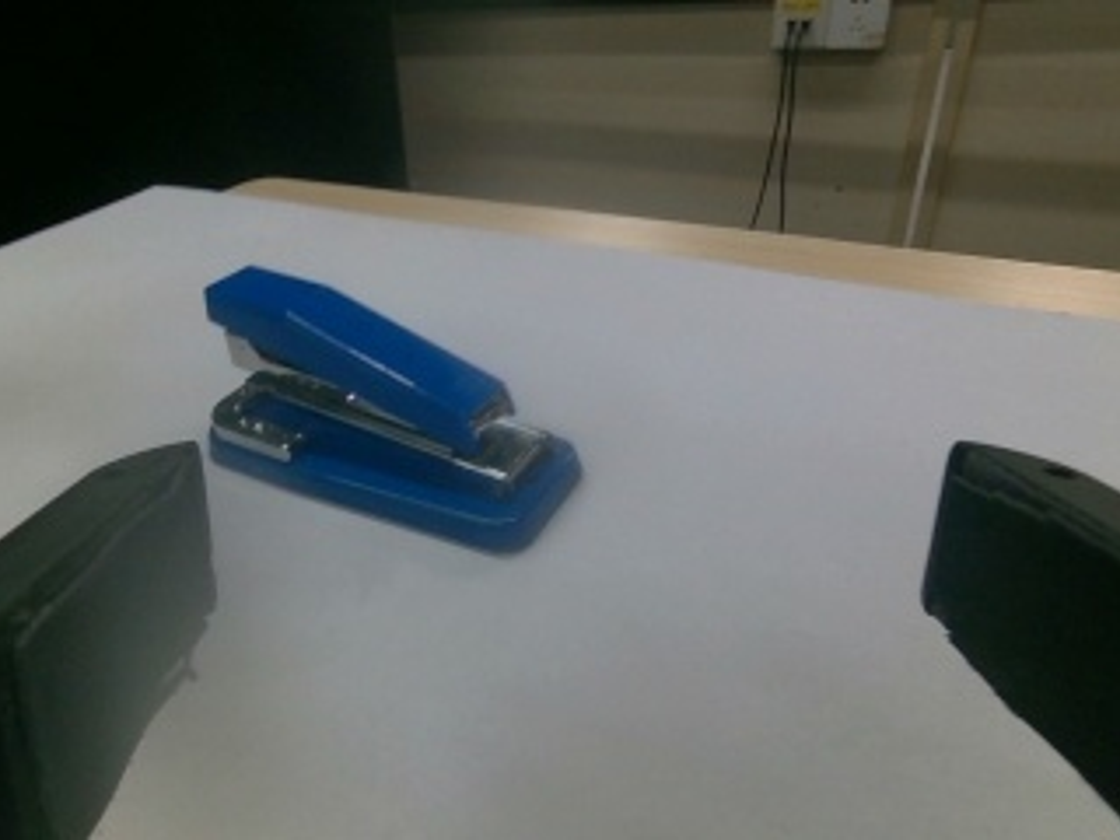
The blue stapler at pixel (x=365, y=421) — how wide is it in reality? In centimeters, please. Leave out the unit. 5.7
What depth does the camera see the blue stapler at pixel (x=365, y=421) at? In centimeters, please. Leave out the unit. 24.6
